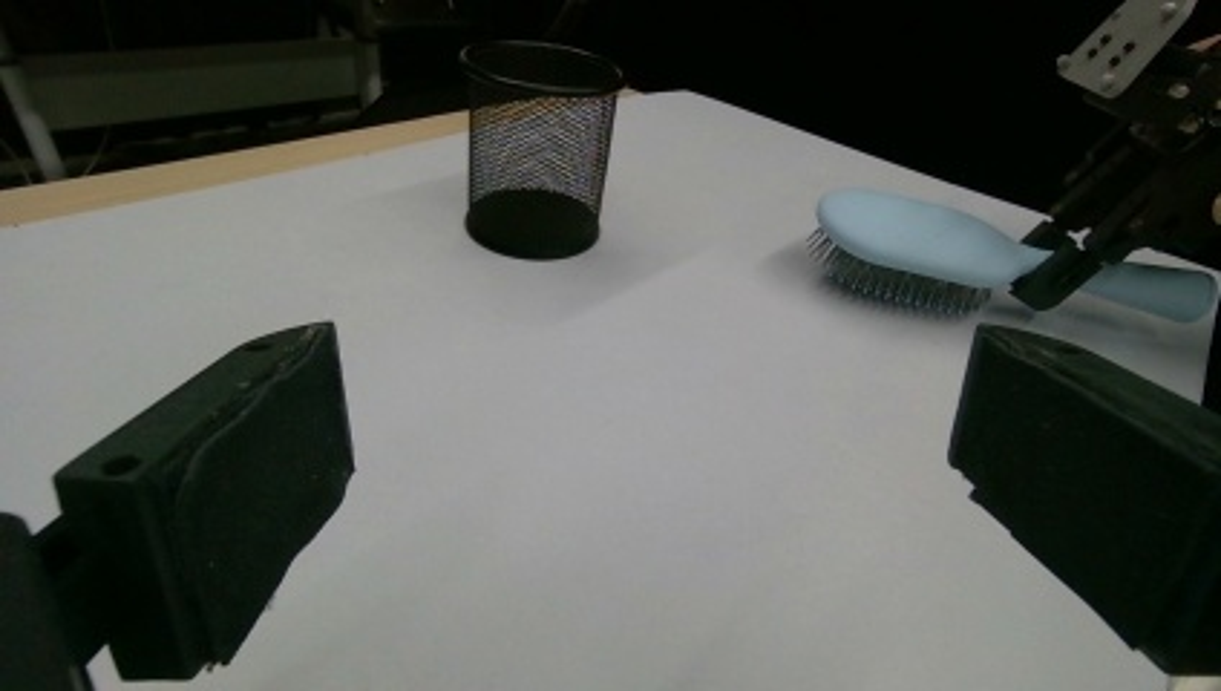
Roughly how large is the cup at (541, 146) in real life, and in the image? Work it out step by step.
Physical size: about 12.6 cm
Edge pixels: (541, 44), (541, 257)
Size in pixels = 257 - 44 = 213 px
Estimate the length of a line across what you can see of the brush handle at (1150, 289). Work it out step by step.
Physical size: about 2.5 cm
Edge pixels: (1147, 310), (1154, 264)
Size in pixels = sqrt((1154 - 1147)^2 + (310 - 264)^2) = 47 px
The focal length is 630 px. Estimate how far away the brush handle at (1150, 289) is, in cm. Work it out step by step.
Depth = focal length * physical size / size in pixels = 630 * 2.5 / 47 = 33.5 cm
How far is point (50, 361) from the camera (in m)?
0.251
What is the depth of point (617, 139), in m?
0.543
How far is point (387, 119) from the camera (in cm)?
109.8
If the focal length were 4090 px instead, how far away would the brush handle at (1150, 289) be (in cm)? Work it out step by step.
Depth = focal length * physical size / size in pixels = 4090 * 2.5 / 47 = 217.6 cm
